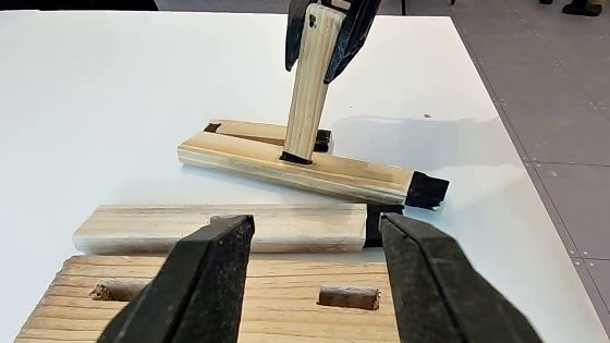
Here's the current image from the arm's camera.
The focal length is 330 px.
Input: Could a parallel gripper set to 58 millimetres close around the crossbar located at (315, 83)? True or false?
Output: true
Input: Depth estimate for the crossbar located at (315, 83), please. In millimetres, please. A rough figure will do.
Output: Depth: 241 millimetres.
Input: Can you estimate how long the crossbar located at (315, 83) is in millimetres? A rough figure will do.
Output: Somewhere around 117 millimetres.
